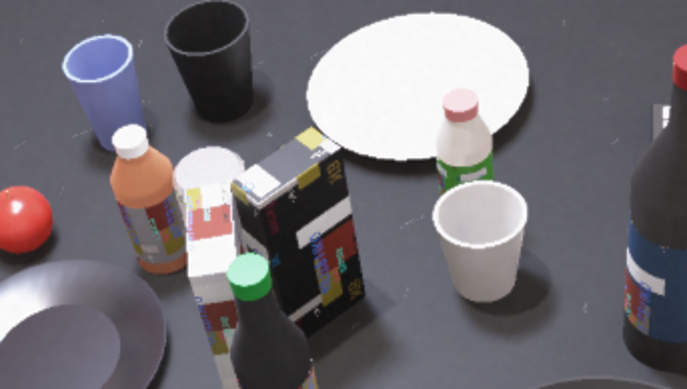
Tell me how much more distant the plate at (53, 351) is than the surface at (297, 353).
0.7 feet.
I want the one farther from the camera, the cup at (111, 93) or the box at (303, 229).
The cup.
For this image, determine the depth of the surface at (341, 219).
3.7 feet.
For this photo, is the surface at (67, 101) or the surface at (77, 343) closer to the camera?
The surface at (77, 343).
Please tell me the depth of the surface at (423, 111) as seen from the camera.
4.5 feet.
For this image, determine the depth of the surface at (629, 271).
3.6 feet.
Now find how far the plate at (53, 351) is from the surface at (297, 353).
1.0 feet.
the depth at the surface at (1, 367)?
4.0 feet.
